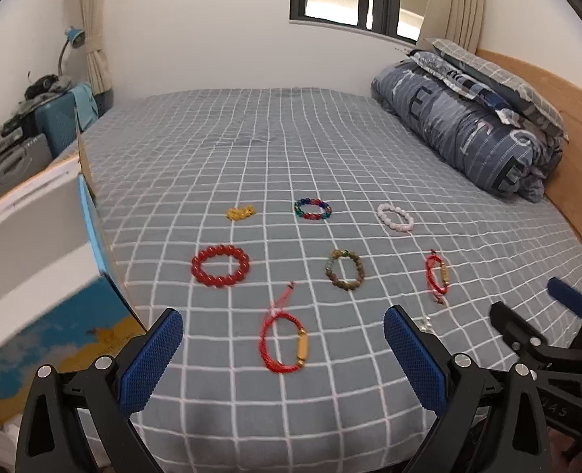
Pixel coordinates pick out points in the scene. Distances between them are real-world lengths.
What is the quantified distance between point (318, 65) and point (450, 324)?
48.90 inches

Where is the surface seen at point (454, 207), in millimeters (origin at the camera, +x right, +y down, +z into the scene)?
(381, -69, 483)

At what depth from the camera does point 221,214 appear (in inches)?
15.76

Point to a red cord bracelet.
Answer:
[283,343]

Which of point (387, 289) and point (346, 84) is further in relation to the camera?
point (346, 84)

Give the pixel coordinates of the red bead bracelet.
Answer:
[221,265]

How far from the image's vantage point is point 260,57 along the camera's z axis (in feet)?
3.20

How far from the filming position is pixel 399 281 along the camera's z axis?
0.32 metres

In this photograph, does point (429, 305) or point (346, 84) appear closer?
point (429, 305)

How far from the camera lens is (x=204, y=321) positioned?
256 millimetres

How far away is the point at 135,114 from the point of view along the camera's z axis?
0.86 meters

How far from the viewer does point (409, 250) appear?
36.8cm

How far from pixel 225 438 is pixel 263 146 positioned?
66.2cm

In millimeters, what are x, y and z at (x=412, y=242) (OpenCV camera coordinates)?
(206, 9, 383)

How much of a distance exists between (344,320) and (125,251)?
0.32 metres

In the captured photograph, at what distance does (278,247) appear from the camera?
0.35m

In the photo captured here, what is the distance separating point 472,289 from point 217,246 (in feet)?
1.32

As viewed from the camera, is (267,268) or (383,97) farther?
(383,97)

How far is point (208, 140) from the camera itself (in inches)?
27.11
